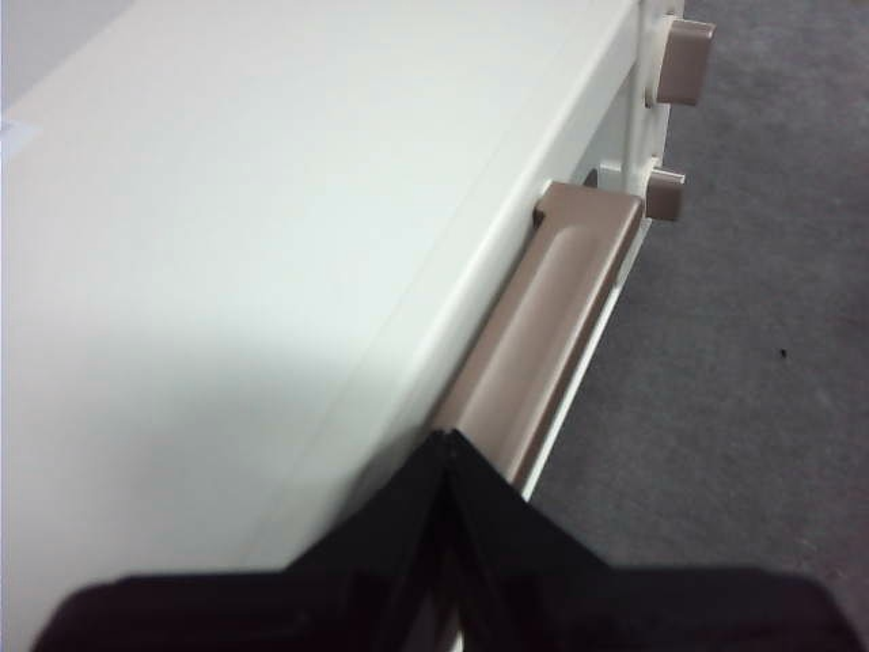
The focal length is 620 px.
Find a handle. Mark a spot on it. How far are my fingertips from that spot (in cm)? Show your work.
Where the fingertips would meet: pixel (449, 475), depth ≈ 12.3 cm
Handle: pixel (503, 400), depth ≈ 13.8 cm
Forward = object depth - fingertip depth = 13.8 - 12.3 = 1.5 cm
Right of the fingertips ≈ 1.2 cm
Down from the fingertips ≈ -1.3 cm
Total distance = sqrt(forward^2 + right^2 + down^2) = sqrt(1.5^2 + 1.2^2 + (-1.3)^2) = 2.3 cm
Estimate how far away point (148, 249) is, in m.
0.17
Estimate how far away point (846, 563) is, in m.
0.28
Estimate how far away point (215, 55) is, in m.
0.20
